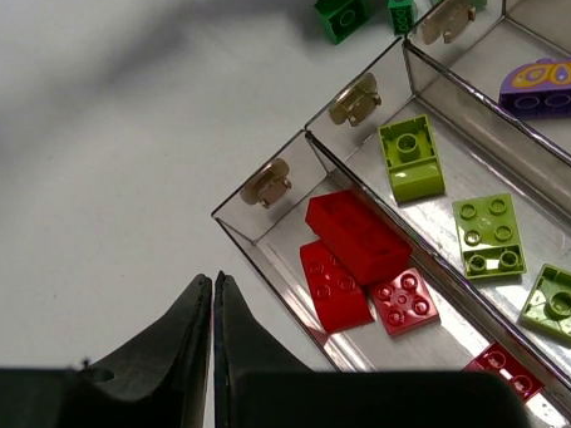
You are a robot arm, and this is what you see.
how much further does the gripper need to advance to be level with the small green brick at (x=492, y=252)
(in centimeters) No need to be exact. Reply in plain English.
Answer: Looking down the gripper's axis, the fingertips are behind the small green brick at (x=492, y=252) by 9 centimeters.
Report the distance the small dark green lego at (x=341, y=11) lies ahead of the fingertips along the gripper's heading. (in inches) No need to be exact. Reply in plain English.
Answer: The approach depth from the fingertips to the small dark green lego at (x=341, y=11) is about 11 inches.
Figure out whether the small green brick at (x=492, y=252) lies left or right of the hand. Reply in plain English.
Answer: Relative to my fingers, the small green brick at (x=492, y=252) is on my right.
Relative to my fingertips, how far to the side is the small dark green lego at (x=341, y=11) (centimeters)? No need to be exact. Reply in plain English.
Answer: The left/right gap between the gripper fingers and the small dark green lego at (x=341, y=11) measures 9 centimeters right.
